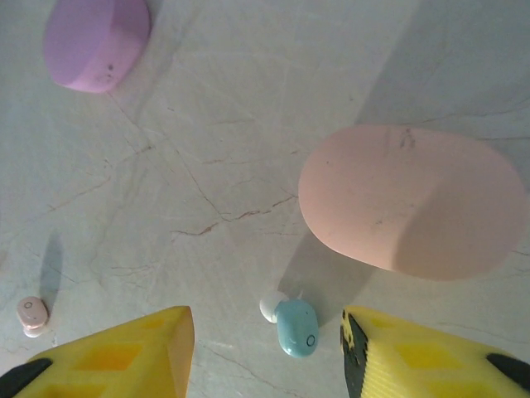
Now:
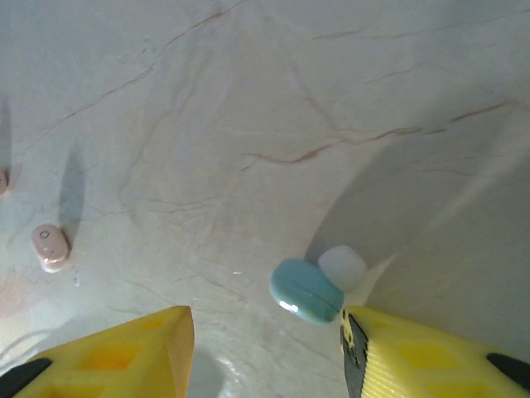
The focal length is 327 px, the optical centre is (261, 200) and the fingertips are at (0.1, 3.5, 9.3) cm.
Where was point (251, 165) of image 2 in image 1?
[176, 238]
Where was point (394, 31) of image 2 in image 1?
[239, 160]
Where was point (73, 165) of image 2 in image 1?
[52, 247]
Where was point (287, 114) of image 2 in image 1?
[193, 206]
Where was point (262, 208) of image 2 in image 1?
[185, 265]
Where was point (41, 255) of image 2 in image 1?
[25, 323]
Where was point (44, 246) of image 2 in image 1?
[28, 315]
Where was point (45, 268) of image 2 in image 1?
[28, 334]
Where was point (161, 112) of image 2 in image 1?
[117, 206]
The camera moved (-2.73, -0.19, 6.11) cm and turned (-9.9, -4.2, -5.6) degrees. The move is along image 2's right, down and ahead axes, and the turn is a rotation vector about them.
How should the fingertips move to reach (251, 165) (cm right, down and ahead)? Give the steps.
In image 1: (176, 238)
Lens distortion: small
Without the rotation = (176, 238) rotated by (9.9, 4.2, 5.6) degrees = (201, 174)
Shift in x = 201 − 251 = -50 px
Pixels from centre = 201 − 261 = -60 px
Depth = (focal length × move right − pixels from centre × move ahead) ÷ shift = (327 × (-2.73) − (-60) × 6.11) ÷ (-50) = (-892.71 − (-366.6)) ÷ (-50) = -526.11 ÷ (-50) = 10.5 cm
Right of the camera = (x − centre x) × depth ÷ focal length = (251 − 261) × 10.5 ÷ 327 = -0.3 cm
Down from the camera = (y − centre y) × depth ÷ focal length = (165 − 200) × 10.5 ÷ 327 = -1.1 cm
From the fingertips = (right, down, depth) − fingertips = (-0.3, -1.1, 10.5) − (0.1, 3.5, 9.3) = (-0.4, -4.6, 1.2) cm
Is that point where the fingertips would close? no
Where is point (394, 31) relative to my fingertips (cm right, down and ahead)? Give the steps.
In image 1: (239, 160)
Lens distortion: small
Without the rotation = (239, 160) rotated by (9.9, 4.2, 5.6) degrees = (270, 100)
Shift in x = 270 − 394 = -124 px
Pixels from centre = 270 − 261 = 9 px
Depth = (focal length × move right − pixels from centre × move ahead) ÷ shift = (327 × (-2.73) − 9 × 6.11) ÷ (-124) = (-892.71 − 54.99) ÷ (-124) = -947.7 ÷ (-124) = 7.6 cm
Right of the camera = (x − centre x) × depth ÷ focal length = (394 − 261) × 7.6 ÷ 327 = 3.1 cm
Down from the camera = (y − centre y) × depth ÷ focal length = (31 − 200) × 7.6 ÷ 327 = -3.9 cm
From the fingertips = (right, down, depth) − fingertips = (3.1, -3.9, 7.6) − (0.1, 3.5, 9.3) = (3.0, -7.4, -1.7) cm
Is that point where the fingertips would close? no
